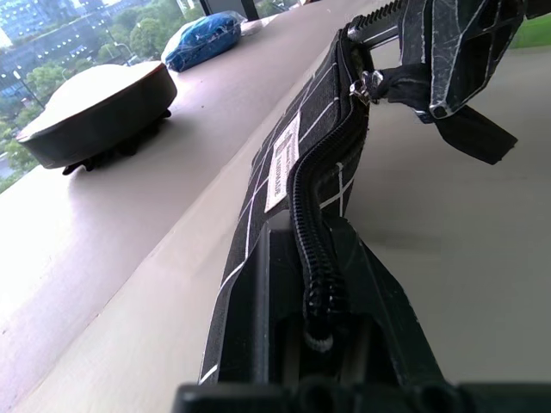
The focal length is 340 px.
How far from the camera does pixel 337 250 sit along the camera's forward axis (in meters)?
0.074

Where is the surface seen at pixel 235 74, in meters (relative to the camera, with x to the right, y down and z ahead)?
(-0.055, -0.196, 0.485)

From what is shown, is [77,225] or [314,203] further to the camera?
[77,225]

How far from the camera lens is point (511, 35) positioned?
0.322 ft

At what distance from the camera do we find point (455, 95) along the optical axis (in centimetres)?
9.1

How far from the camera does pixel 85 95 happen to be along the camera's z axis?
363 mm

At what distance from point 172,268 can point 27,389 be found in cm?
10.0

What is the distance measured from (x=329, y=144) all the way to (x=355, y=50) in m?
0.067

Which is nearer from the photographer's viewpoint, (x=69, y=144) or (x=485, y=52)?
(x=485, y=52)

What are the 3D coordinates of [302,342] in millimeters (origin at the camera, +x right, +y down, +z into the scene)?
(5, 24, 63)

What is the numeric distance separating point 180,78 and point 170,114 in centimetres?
19.4

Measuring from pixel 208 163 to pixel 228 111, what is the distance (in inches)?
4.10

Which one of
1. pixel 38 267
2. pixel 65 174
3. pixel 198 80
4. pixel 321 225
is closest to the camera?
pixel 321 225

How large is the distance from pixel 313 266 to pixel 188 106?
432 millimetres

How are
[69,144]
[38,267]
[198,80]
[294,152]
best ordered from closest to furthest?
1. [294,152]
2. [38,267]
3. [69,144]
4. [198,80]

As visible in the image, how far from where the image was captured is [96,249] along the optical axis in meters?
0.267

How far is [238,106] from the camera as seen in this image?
38.9 cm

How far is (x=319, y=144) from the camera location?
10.7cm

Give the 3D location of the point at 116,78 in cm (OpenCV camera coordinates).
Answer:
(-17.8, -15.0, 38.2)

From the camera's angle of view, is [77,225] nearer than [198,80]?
Yes

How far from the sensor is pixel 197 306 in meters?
0.189

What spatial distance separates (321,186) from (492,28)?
0.066 m

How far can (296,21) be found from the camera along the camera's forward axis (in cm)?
60.2
